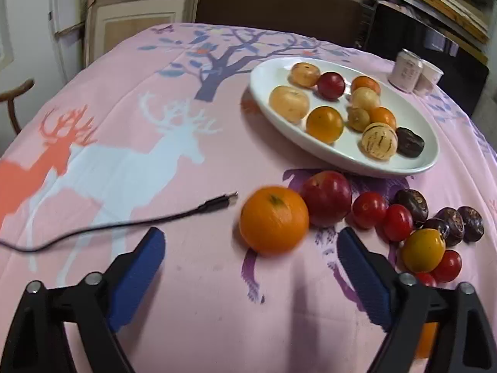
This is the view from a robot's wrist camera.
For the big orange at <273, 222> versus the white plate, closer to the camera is the big orange.
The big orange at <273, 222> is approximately 0.043 metres in width.
